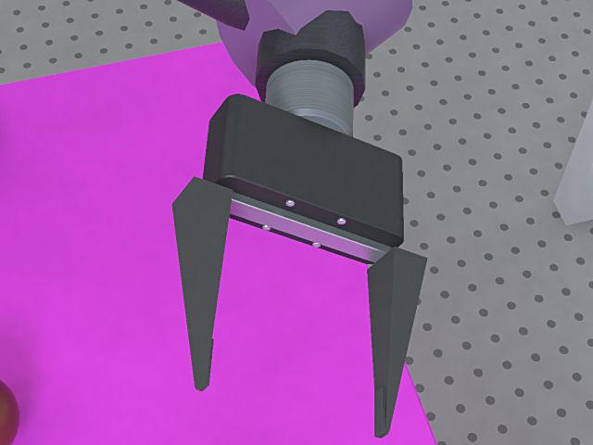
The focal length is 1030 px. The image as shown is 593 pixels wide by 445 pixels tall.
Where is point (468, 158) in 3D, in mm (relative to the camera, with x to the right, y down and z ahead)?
(301, -111, 1802)

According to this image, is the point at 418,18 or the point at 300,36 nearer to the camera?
the point at 300,36

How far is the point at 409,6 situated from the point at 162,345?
12.55 inches

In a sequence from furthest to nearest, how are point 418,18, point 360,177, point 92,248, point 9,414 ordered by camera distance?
point 418,18
point 92,248
point 9,414
point 360,177

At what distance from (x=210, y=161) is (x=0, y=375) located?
30.0 centimetres

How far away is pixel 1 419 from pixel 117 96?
1.137ft

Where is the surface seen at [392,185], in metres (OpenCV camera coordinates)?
(0.058, -0.022, 0.627)

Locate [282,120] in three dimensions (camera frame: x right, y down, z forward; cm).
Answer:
(-0.8, -6.0, 60.8)

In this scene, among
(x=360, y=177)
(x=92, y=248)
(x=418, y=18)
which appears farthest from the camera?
(x=418, y=18)

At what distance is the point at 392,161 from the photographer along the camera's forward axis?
638mm

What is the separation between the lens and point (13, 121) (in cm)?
92.5

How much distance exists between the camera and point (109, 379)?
0.78m

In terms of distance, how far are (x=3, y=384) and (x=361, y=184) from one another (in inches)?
11.98

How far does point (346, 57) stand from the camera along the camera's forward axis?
0.64 m

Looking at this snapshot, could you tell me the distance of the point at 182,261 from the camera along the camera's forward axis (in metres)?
0.56

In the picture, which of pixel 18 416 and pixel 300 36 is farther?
pixel 18 416

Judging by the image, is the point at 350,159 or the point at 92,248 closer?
the point at 350,159

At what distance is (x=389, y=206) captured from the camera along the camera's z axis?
0.62m

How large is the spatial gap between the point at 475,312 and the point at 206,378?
1.16 metres

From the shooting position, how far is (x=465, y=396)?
1.55 m

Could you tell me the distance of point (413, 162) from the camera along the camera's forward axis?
1.79 meters

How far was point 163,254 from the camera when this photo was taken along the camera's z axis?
0.85m

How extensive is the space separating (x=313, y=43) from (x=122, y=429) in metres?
0.32
